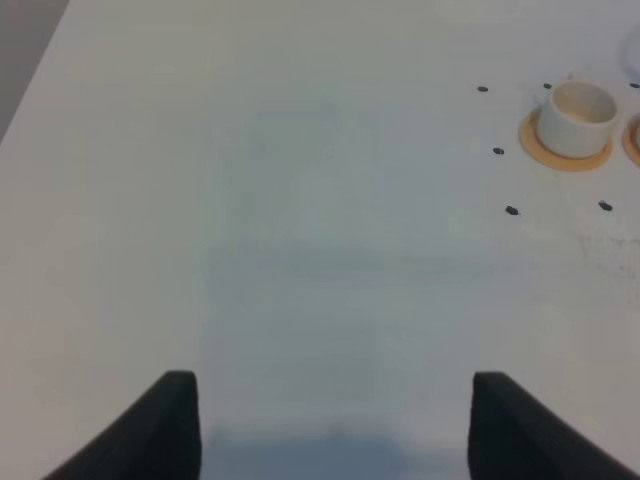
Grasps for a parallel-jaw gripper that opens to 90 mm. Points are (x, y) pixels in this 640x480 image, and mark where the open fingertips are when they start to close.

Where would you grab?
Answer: [[523, 116], [623, 146]]

